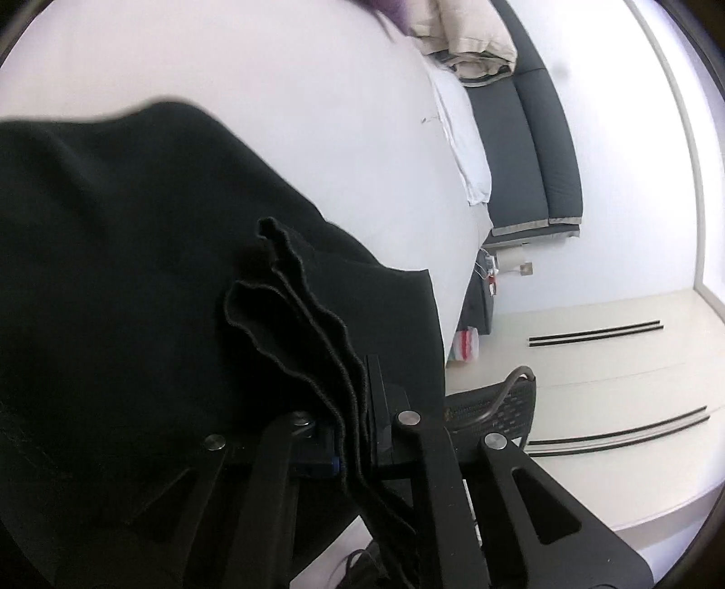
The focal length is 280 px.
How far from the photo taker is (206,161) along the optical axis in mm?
126

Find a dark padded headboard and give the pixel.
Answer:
[538, 132]

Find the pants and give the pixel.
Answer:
[113,271]

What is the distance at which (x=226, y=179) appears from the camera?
0.14 meters

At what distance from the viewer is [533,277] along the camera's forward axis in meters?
2.07

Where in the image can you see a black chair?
(498, 407)

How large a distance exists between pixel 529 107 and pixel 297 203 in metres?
2.16

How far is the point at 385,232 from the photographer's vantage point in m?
0.37

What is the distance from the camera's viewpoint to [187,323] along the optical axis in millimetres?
112

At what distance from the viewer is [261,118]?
19.2 cm

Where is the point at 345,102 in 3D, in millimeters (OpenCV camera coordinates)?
(-17, -257, 309)

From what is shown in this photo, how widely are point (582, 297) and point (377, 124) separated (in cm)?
239.3

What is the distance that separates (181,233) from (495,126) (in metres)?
2.11

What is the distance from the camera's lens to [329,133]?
276 mm

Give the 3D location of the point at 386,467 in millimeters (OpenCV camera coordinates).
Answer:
(8, 47, 66)

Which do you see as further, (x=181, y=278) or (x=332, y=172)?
(x=332, y=172)

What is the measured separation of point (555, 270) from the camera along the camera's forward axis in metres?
1.95

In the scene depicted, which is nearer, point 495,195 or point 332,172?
point 332,172

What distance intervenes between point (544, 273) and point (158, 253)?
2.55 metres
